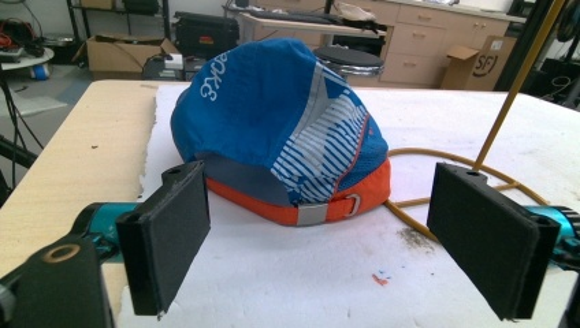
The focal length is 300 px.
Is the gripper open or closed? Open
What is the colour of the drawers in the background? Beige
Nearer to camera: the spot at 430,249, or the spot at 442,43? The closer one is the spot at 430,249.
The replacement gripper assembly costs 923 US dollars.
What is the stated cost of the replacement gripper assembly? The stated cost is 923 US dollars.
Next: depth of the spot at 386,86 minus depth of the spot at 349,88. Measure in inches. It's 112.5 inches farther away.
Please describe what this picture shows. A blue and orange cap rests on a white-covered table between the two black jaws of a gripper, with drawers, cardboard boxes and other equipment in the background.
